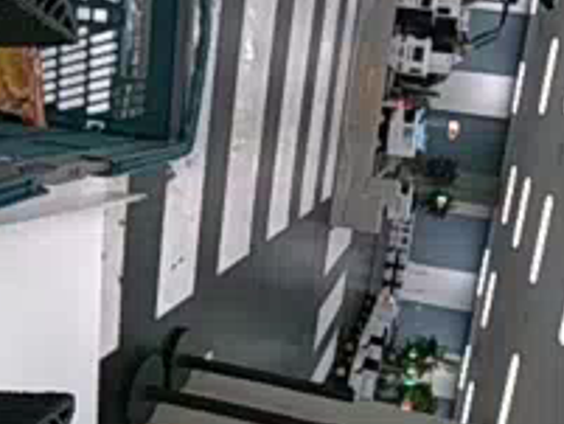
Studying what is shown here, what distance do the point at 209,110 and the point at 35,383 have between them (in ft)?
7.76

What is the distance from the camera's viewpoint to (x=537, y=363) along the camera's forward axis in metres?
7.11

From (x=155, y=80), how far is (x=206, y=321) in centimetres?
295.2

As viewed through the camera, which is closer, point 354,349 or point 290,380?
point 290,380

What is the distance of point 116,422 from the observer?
2491 millimetres

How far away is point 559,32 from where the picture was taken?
9.19 m

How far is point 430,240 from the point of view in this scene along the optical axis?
12.09m

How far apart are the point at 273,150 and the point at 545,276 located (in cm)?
492.4

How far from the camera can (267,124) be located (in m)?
3.85

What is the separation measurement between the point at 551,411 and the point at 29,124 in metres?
6.67

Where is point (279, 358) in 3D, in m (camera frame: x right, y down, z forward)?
(-0.021, 1.261, 5.239)

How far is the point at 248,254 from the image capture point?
3898 mm

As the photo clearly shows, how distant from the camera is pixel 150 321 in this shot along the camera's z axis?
2650 mm

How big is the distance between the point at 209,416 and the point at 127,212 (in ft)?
3.49

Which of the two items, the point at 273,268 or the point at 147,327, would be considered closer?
the point at 147,327

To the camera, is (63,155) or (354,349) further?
(354,349)

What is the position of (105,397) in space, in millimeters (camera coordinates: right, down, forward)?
(-683, 720, 2369)

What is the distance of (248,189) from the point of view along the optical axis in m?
3.68

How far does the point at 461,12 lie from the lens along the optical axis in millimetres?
9531

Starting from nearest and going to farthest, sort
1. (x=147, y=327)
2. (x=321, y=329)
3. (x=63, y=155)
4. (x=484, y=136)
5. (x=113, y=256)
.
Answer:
(x=63, y=155) < (x=113, y=256) < (x=147, y=327) < (x=321, y=329) < (x=484, y=136)

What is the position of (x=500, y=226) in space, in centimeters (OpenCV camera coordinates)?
(410.2, 26.6, 1125.5)

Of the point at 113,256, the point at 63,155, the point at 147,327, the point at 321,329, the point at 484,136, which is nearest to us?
the point at 63,155

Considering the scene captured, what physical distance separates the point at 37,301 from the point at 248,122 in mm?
2946
